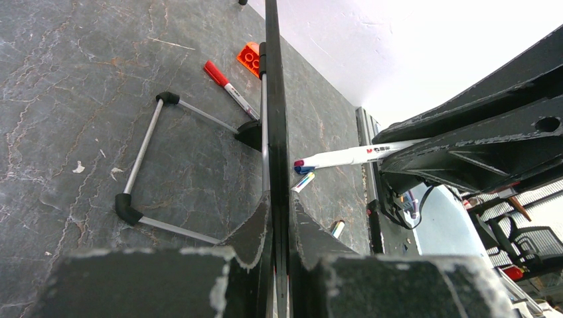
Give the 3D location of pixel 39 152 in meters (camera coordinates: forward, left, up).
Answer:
(0.198, 0.172, 0.005)

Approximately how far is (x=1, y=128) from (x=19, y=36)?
0.10 metres

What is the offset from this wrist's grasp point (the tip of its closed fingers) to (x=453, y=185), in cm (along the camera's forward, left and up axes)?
(3.9, -11.2, 0.2)

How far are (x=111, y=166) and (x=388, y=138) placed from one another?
0.21m

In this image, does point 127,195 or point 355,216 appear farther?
point 355,216

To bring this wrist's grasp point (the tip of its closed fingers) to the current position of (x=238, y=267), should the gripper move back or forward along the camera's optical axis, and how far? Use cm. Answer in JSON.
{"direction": "back", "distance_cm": 11.0}

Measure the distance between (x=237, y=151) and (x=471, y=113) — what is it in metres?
0.25

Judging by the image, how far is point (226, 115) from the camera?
1.213 ft

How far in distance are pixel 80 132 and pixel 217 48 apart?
27.9 centimetres

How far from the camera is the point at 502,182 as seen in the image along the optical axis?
180mm

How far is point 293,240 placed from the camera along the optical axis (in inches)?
3.36

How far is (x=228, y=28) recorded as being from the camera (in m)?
0.52

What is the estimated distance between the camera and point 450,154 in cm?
16.7

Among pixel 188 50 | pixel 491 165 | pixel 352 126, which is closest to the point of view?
pixel 491 165

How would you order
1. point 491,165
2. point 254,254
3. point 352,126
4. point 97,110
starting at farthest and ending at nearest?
point 352,126 > point 97,110 > point 491,165 > point 254,254

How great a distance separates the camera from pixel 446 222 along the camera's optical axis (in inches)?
30.40

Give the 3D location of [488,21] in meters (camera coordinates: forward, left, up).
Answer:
(0.658, -0.467, 0.322)

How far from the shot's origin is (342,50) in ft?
2.42

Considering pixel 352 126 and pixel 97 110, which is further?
pixel 352 126

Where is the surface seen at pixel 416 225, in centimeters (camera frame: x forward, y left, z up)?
(60.1, -27.3, -13.7)

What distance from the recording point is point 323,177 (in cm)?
45.4

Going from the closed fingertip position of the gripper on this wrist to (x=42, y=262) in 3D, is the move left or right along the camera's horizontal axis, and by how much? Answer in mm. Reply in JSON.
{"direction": "left", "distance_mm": 141}

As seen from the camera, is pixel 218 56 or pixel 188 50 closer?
pixel 188 50

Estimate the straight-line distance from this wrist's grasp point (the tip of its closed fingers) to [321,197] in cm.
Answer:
27.3

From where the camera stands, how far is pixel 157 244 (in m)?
0.22

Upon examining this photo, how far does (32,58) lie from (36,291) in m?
0.18

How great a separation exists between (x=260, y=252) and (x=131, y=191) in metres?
0.20
